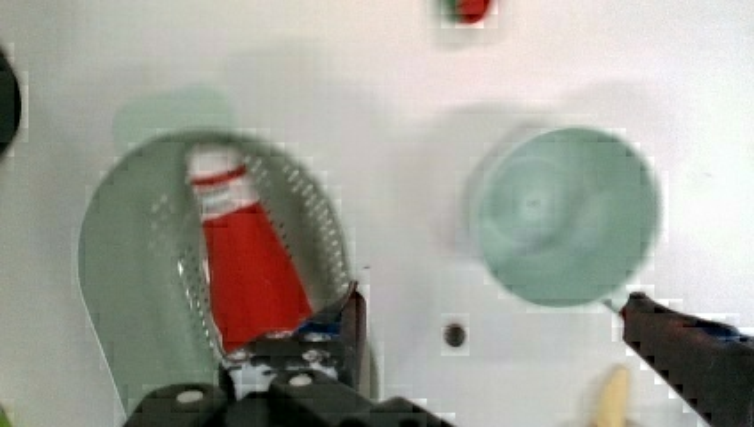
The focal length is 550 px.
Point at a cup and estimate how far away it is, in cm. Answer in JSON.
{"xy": [564, 214], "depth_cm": 42.7}
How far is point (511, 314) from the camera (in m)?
0.429
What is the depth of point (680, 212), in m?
0.429
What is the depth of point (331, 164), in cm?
44.2
